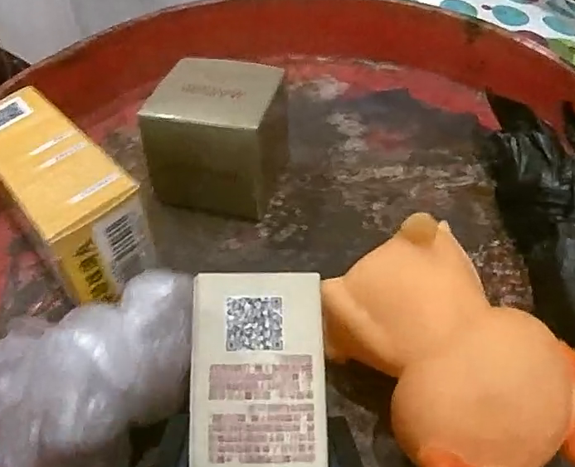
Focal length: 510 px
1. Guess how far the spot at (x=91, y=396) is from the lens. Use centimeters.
The camera is 10.9 cm from the spot at (x=91, y=396).
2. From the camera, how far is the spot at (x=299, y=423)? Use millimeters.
About 100 mm from the camera.
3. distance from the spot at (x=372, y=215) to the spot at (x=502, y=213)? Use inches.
Somewhere around 2.1 in.
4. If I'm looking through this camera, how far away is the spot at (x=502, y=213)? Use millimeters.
Somewhere near 195 mm.
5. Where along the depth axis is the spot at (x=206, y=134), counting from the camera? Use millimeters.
Its depth is about 168 mm.
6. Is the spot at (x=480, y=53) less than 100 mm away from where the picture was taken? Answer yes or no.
No
